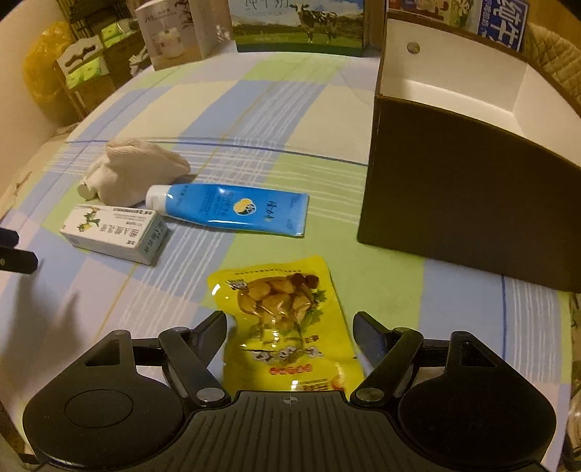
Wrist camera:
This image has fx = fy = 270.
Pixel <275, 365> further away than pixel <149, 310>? No.
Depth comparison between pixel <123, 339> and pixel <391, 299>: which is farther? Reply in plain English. Looks like pixel <391, 299>.
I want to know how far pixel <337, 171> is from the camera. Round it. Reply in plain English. 25 cm or so.
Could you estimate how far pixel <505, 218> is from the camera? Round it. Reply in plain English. It's about 13 cm away.
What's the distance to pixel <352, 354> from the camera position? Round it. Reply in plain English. Maybe 13 cm.
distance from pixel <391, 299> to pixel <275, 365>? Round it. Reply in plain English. The distance is about 9 cm.
